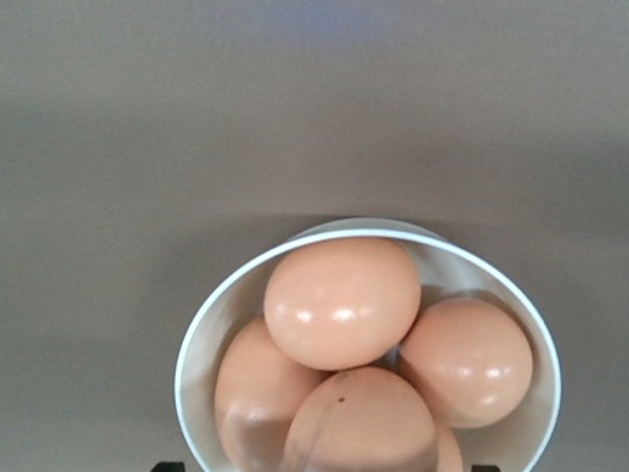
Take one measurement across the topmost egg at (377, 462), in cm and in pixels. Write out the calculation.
True span ≈ 4.3 cm
Edges: (284, 462), (438, 462)
Span in the image = 438 − 284 = 154 px
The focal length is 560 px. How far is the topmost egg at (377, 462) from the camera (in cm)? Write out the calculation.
Distance = focal length × true span ÷ span in the image = 560 × 4.3 ÷ 154 = 15.6 cm
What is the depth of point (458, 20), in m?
0.17
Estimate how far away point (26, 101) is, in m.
0.18
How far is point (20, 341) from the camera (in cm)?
21.5
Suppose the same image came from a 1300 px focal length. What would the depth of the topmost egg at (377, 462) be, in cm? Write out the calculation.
Distance = focal length × true span ÷ span in the image = 1300 × 4.3 ÷ 154 = 36.3 cm
